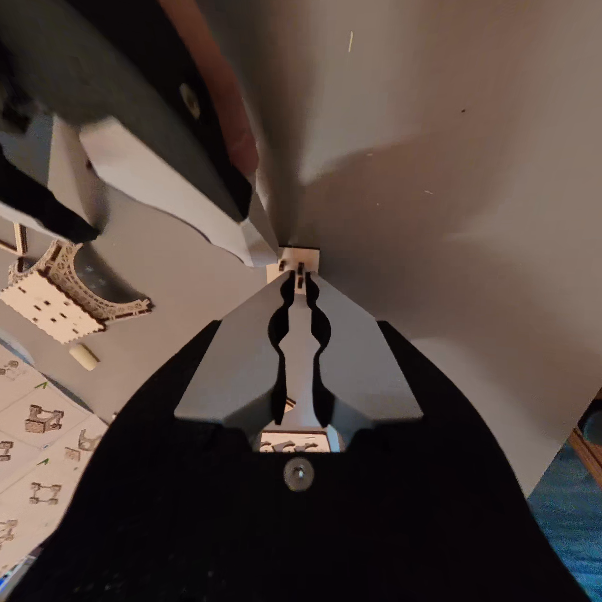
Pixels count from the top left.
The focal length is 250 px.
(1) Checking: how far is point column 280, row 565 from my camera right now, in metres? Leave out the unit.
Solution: 0.040
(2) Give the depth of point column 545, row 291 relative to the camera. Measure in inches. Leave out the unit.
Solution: 5.7
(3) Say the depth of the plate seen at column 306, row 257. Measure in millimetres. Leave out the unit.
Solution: 149
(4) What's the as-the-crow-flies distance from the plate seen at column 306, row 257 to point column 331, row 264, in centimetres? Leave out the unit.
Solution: 1.6
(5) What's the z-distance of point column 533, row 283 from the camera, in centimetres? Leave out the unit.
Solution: 14.4
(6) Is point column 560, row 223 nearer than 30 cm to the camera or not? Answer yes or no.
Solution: Yes
